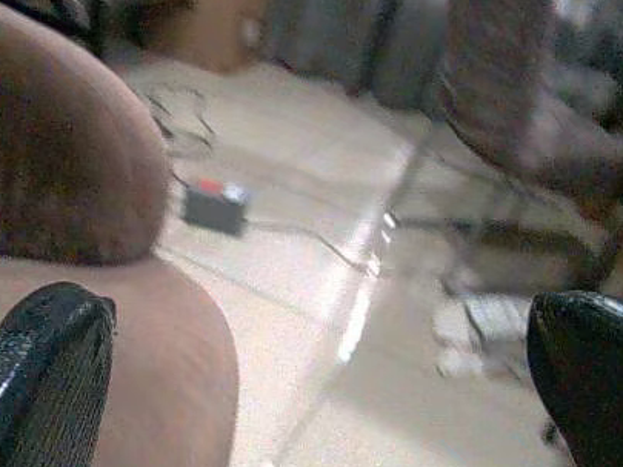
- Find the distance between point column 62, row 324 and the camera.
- In this image, the depth of point column 62, row 324 is roughly 8 cm.
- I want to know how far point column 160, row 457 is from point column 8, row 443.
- The straight-line distance between point column 160, row 457 and point column 8, row 443 is 58 cm.
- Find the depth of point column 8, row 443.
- In camera coordinates, point column 8, row 443 has a depth of 6 cm.
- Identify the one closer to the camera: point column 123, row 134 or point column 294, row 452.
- Checking point column 123, row 134 against point column 294, row 452, the one with less depth is point column 123, row 134.
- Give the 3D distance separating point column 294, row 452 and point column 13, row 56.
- The vector from point column 294, row 452 to point column 13, row 56 has a length of 76 cm.
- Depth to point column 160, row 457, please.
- The z-distance from the camera to point column 160, row 457 is 59 cm.
